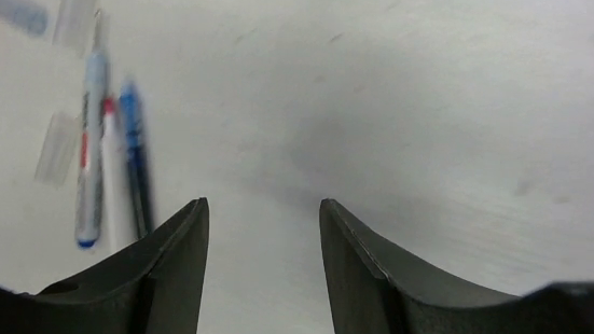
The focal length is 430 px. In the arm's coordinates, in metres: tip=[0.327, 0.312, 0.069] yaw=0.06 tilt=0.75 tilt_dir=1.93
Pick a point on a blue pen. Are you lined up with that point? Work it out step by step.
Blue pen: at (136, 155)
Where the gripper would land, going straight down: (294, 161)
Error right in the picture ≈ -0.081 m
Error up in the picture ≈ 0.000 m
Picture right, in the arm's axes = (cos(yaw), sin(yaw)) = (cos(0.06), sin(0.06)) = (0.998, 0.060)
Picture up, in the arm's axes = (-sin(yaw), cos(yaw)) = (-0.060, 0.998)
Move = error right × picture right + error up × picture up = -0.081 × (0.998, 0.060) + 0.000 × (-0.060, 0.998) = (-0.081, -0.005) m
New position = tip + move = (0.327, 0.312) + (-0.081, -0.005) = (0.246, 0.307) m
Length of the move = √((-0.081)² + (-0.005)²) = 0.081 m
Lined up (within 0.02 m)? 0.081 ≥ 0.02, so no
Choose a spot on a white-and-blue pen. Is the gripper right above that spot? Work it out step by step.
White-and-blue pen: at (92, 151)
Where the gripper would land, going straight down: (294, 161)
Error right in the picture ≈ -0.104 m
Error up in the picture ≈ 0.002 m
Picture right, in the arm's axes = (cos(yaw), sin(yaw)) = (cos(0.06), sin(0.06)) = (0.998, 0.060)
Picture up, in the arm's axes = (-sin(yaw), cos(yaw)) = (-0.060, 0.998)
Move = error right × picture right + error up × picture up = -0.104 × (0.998, 0.060) + 0.002 × (-0.060, 0.998) = (-0.104, -0.004) m
New position = tip + move = (0.327, 0.312) + (-0.104, -0.004) = (0.223, 0.308) m
Length of the move = √((-0.104)² + (-0.004)²) = 0.104 m
Lined up (within 0.02 m)? 0.104 ≥ 0.02, so no
